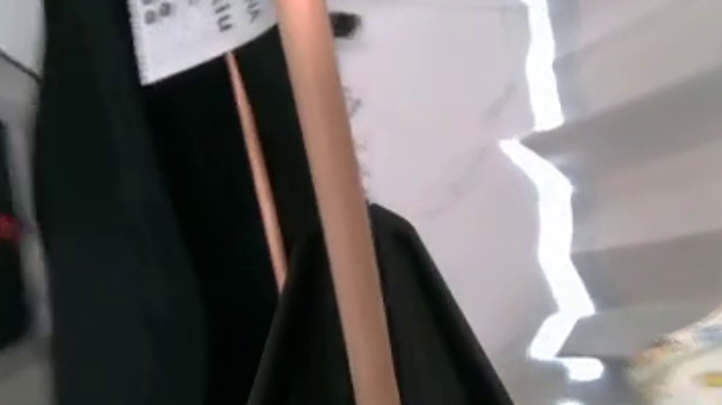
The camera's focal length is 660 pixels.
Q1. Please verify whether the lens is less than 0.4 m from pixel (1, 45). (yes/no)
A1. No.

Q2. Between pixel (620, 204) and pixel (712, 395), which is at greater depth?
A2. I think pixel (620, 204).

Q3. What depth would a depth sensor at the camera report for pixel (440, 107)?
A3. Its depth is about 1.43 m.

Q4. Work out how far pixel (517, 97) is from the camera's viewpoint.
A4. 1.54 m or so.

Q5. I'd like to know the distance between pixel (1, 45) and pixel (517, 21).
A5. Around 1.10 m, point to point.

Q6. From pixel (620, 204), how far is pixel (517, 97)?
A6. Estimated: 0.32 m.

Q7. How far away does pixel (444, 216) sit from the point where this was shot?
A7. It's about 1.39 m away.

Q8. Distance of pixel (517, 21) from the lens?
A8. 1.58 m or so.

